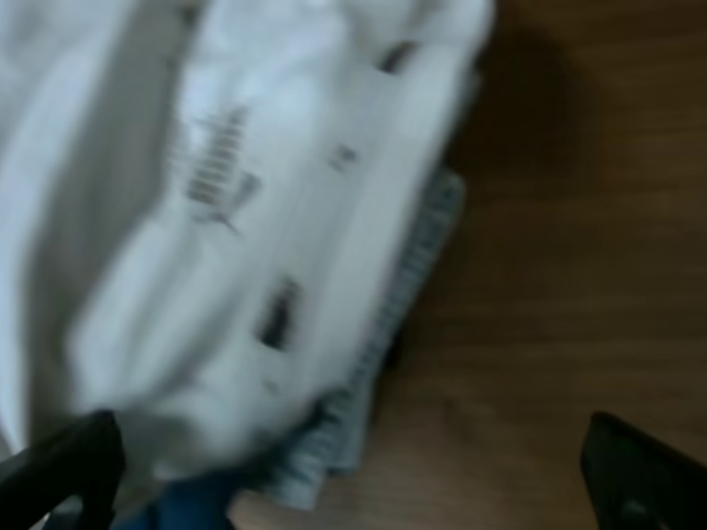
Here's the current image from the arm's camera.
What's the range from the camera to the point at (115, 465)? Answer in a sentence. In this image, the depth of the point at (115, 465) is roughly 94 millimetres.
Give the depth of the point at (622, 268) relative to the camera. Answer in a sentence. The point at (622, 268) has a depth from the camera of 220 millimetres.
quick q: the point at (523, 358) under 300 millimetres from the cam? Yes or no? Yes.
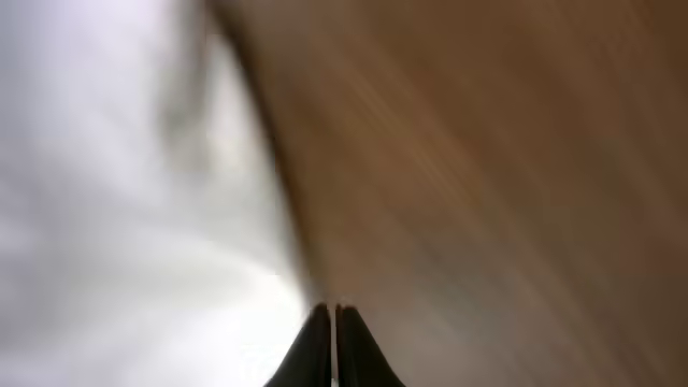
What's the range from the camera to the point at (653, 49)? Answer in a sentence. In this image, the depth of the point at (653, 49) is roughly 149 millimetres.
Give the depth of the point at (598, 271) relative to the camera. Answer in a sentence. The point at (598, 271) has a depth from the camera of 164 millimetres.
quick q: the point at (573, 130) under 70 millimetres from the cam? Yes or no? No.
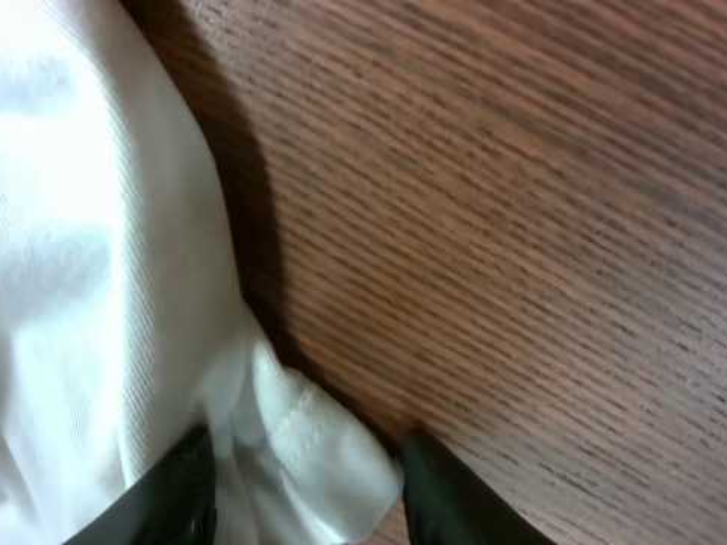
What's the range from the camera to the point at (155, 193)? Answer in a sentence. In this image, the depth of the point at (155, 193) is roughly 75 millimetres.
Give the depth of the point at (406, 398) relative to the camera. Answer in a sentence. The point at (406, 398) has a depth from the camera of 95 millimetres.
quick q: the point at (633, 206) under 30 millimetres from the cam? Yes or no? No.
